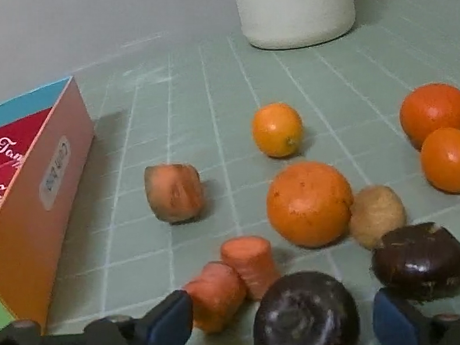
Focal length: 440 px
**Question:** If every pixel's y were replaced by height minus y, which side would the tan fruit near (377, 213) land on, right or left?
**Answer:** Right.

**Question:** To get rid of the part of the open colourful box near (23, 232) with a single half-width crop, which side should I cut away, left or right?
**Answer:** Left.

